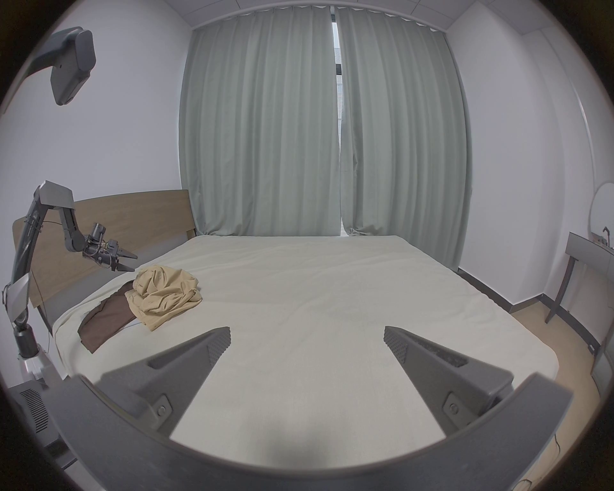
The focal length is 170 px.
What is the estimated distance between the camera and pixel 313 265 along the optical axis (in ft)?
2.852

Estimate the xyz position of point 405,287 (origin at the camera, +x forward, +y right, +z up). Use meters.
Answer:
(0.622, 0.413, -0.175)

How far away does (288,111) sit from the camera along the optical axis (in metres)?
1.134

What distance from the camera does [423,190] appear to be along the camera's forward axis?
1.252 m

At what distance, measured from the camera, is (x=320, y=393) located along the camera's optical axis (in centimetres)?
26.5

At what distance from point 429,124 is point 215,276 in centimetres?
201.0

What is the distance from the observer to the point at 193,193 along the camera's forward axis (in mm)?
1368

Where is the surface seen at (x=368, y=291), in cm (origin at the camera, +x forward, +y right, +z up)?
(62.0, 24.4, -17.9)

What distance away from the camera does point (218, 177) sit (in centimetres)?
133.9

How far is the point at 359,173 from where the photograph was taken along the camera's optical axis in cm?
128.8

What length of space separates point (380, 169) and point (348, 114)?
53.4 cm

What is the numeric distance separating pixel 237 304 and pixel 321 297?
1.007 feet

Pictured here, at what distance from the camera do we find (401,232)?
1438mm

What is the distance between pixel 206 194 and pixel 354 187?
1364mm

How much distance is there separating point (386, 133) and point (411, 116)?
0.338 meters

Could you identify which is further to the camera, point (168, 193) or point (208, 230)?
point (208, 230)

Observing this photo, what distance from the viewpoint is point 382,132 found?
3.699ft

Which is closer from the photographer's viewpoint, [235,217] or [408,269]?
[408,269]

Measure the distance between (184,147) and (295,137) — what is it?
1.075 meters

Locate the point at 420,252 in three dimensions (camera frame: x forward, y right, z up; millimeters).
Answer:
(1027, 805, -46)

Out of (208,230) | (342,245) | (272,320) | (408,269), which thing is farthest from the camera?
(208,230)

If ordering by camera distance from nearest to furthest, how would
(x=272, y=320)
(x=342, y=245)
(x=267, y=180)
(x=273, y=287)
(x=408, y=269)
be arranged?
1. (x=272, y=320)
2. (x=273, y=287)
3. (x=408, y=269)
4. (x=342, y=245)
5. (x=267, y=180)

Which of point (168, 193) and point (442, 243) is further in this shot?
point (442, 243)
